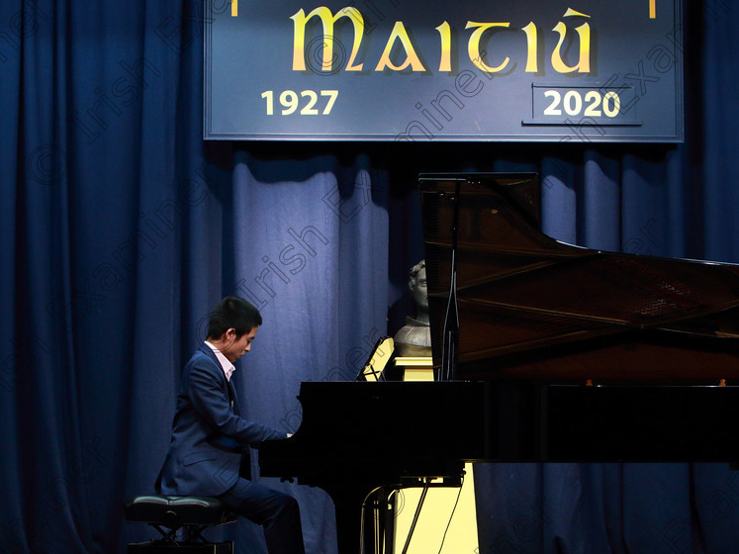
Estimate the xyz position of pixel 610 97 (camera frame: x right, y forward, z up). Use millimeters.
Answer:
(1206, 8933, 897)

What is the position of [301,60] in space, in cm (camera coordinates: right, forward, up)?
(-34, 884, 107)

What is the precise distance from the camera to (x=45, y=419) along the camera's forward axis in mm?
8495

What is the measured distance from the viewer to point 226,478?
250 inches

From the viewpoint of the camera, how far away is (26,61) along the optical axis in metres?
8.82

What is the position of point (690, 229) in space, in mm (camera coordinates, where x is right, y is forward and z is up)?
(1663, 9279, 249)

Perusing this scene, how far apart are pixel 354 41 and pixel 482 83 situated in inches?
26.4

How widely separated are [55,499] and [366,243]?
1942 mm

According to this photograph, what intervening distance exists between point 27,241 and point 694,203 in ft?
11.2

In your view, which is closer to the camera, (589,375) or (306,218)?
(589,375)

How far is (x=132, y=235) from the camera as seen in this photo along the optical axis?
886 cm

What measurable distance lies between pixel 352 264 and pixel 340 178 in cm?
49

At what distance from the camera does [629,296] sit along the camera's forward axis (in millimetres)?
5674

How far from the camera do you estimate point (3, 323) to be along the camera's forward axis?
8557mm

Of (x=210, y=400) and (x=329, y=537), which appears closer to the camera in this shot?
(x=210, y=400)

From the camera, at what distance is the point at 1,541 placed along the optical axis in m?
8.47

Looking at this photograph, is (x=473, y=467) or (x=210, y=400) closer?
(x=210, y=400)

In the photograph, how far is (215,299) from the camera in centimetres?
896

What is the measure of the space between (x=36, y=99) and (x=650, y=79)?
3.06 metres

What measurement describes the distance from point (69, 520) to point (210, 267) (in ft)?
4.80

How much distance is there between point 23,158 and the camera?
883 centimetres
